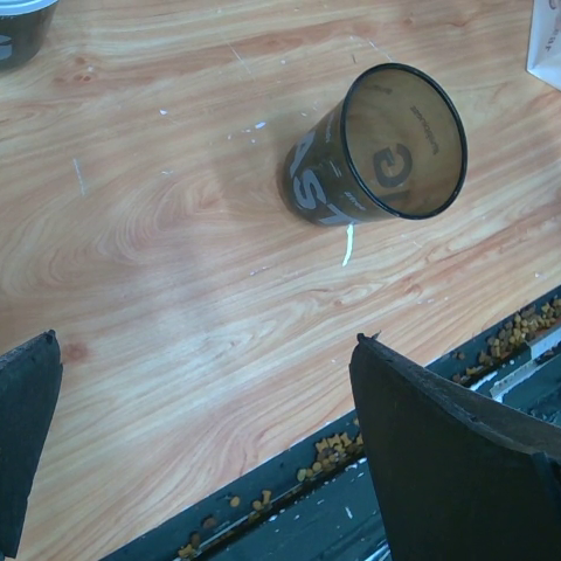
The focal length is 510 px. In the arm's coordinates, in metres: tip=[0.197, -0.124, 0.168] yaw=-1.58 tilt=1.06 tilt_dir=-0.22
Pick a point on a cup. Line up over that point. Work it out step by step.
Cup: pixel (374, 168)
Going straight down, the gripper lands at: (110, 347)
Offset right in the image ≈ 0.174 m
Offset up in the image ≈ 0.126 m
Image right, in the arm's axes = (cos(yaw), sin(yaw)) = (cos(-1.58), sin(-1.58)) = (-0.009, -1.000)
Image up, in the arm's axes = (-sin(yaw), cos(yaw)) = (1.000, -0.009)
Move = offset right · image right + offset up · image up = 0.174 · (-0.009, -1.000) + 0.126 · (1.000, -0.009) = (0.124, -0.175) m
Goal = tip + move = (0.197, -0.124) + (0.124, -0.175) = (0.321, -0.299) m
Length of the move = √(0.124² + (-0.175)²) = 0.214 m
Lined up to begin with (within 0.02 m)? 0.214 ≥ 0.02, so no
